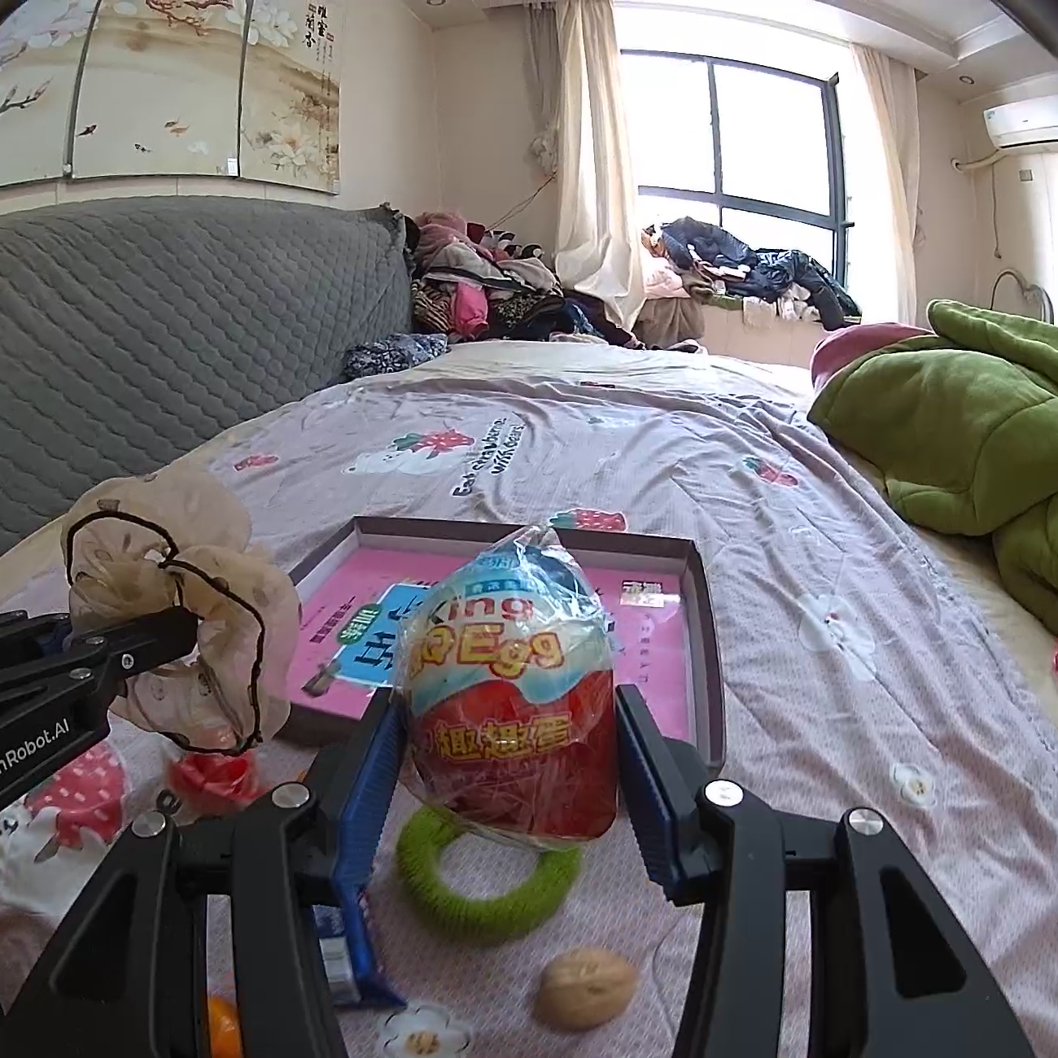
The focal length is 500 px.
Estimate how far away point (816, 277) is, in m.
2.047
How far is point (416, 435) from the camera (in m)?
0.689
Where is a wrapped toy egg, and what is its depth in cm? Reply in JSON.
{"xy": [514, 692], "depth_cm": 9.4}
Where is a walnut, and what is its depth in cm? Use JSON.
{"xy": [588, 990], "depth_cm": 12.3}
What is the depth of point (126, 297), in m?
0.602
